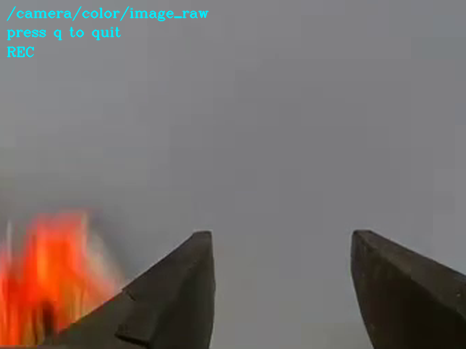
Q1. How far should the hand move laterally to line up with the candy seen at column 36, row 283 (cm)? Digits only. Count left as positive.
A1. 8.2

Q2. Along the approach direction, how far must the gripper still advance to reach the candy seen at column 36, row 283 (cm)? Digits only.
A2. 3.8

